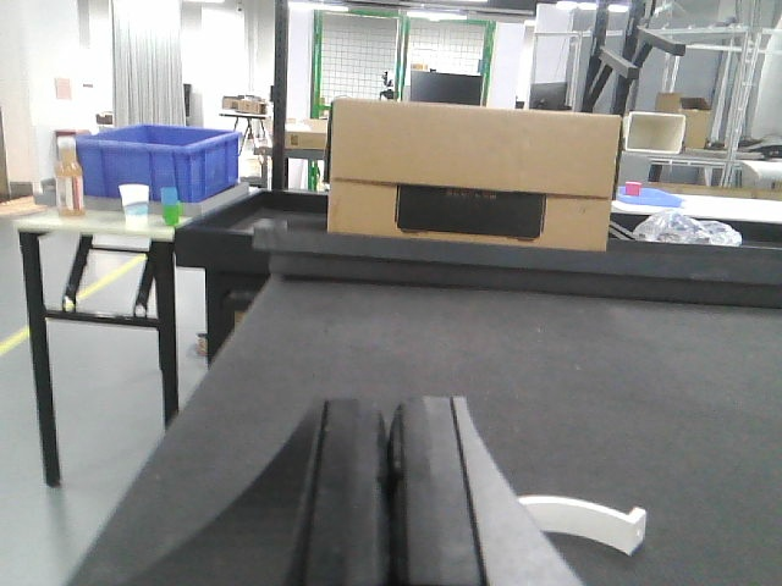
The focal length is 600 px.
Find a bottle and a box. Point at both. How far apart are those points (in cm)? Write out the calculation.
Bottle: at (69, 176), depth ≈ 145.8 cm
Box: at (441, 171), depth ≈ 98.1 cm
Difference across the image ≈ 84.5 cm
Depth difference = 145.8 − 98.1 = 47.7 cm
Straight-line distance = √(difference across the image² + depth difference²) = √(84.5² + 47.7²) = 97.0 cm
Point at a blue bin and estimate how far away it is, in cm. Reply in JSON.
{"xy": [188, 159], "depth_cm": 154.1}
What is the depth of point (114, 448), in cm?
173.9
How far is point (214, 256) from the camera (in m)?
1.408
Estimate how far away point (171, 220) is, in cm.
144.7
